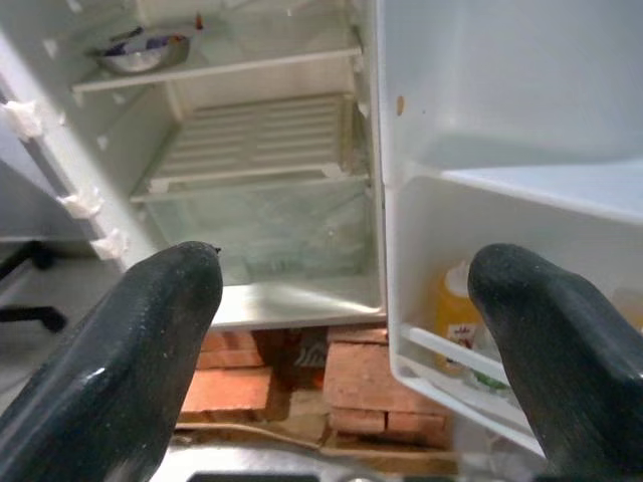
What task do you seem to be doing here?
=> I seem to be reaching toward an open fridge, perhaps to take something out, put something in or move its door.
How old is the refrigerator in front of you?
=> Can't tell from the photo
Let me know the depth of the metal bowl @ column 142, row 56. Measure in cm.
=> 50.0 centimeters
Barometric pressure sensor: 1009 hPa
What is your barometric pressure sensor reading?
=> 1009 hPa
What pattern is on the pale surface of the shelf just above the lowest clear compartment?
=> Parallel raised slats
